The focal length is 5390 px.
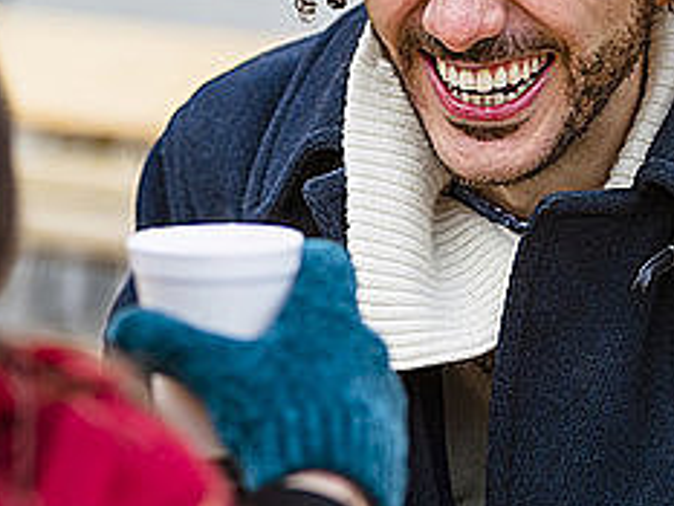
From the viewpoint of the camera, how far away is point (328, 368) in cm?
323

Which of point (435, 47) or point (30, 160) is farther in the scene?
point (30, 160)

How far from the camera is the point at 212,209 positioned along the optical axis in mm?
5093

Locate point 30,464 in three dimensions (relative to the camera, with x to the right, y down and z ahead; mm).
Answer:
(-160, 110, 2814)

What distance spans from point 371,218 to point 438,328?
0.14 metres

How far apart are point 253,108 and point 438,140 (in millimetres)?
466

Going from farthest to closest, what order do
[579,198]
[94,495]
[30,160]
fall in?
[30,160]
[579,198]
[94,495]

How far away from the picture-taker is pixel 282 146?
5.02 m

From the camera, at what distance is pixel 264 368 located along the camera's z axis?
10.5 feet

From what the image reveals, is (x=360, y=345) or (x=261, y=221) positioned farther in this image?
(x=261, y=221)

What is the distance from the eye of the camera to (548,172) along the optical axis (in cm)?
485

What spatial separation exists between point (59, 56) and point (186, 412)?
821cm

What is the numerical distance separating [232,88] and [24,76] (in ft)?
19.3

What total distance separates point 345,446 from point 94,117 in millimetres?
6807

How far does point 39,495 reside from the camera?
2.78 m

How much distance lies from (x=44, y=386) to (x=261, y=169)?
2.19 m

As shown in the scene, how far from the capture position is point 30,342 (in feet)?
9.74

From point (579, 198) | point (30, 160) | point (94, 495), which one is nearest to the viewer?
point (94, 495)

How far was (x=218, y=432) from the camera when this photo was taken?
3234 mm

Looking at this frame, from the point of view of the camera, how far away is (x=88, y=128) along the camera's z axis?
32.2 feet

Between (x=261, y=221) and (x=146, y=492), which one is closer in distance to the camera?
(x=146, y=492)

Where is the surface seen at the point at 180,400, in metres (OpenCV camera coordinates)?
(-0.10, 0.09, 3.32)

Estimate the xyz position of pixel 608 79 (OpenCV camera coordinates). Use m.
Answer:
(0.24, -0.15, 4.70)
